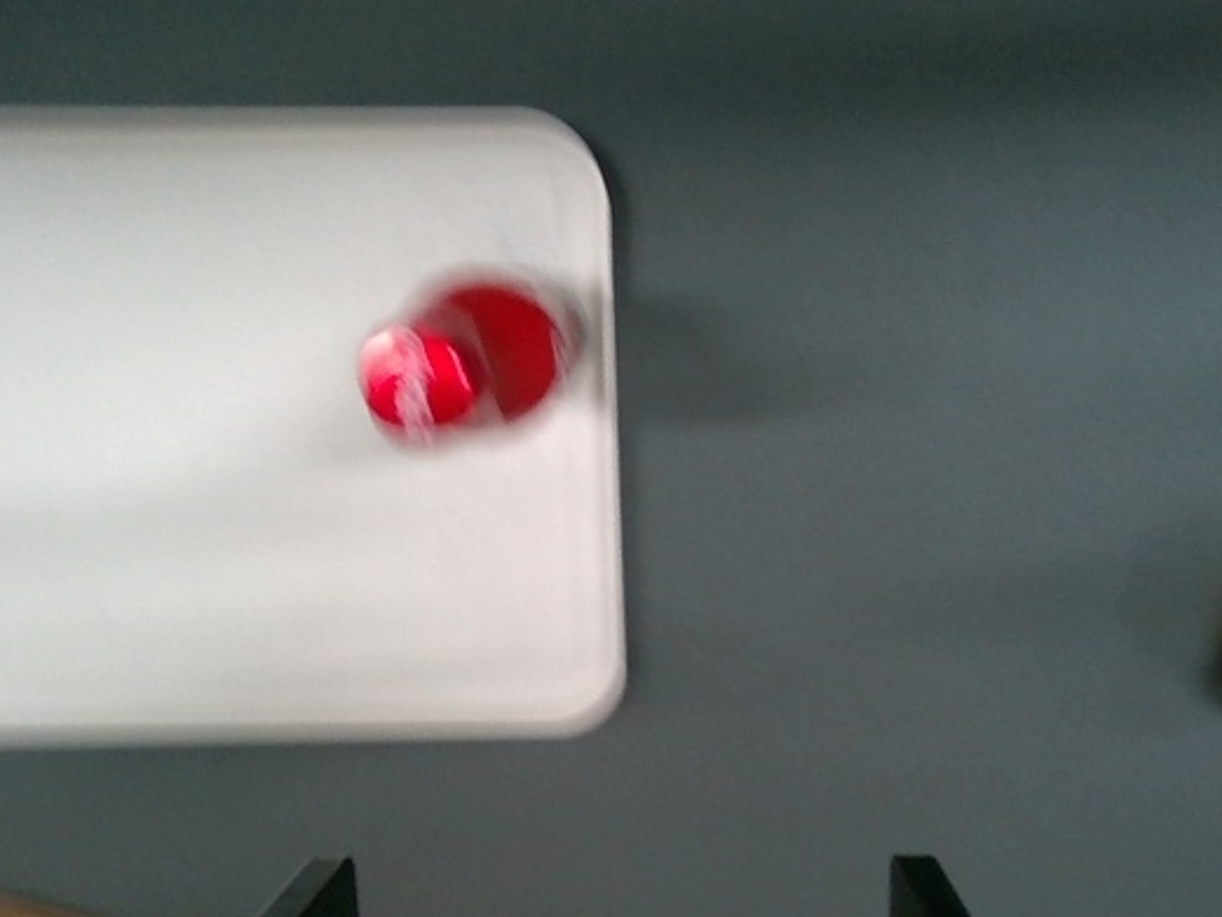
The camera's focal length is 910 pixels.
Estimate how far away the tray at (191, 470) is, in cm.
40.3
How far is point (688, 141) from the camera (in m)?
0.36
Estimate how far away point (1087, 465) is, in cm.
40.8
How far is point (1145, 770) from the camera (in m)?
0.46
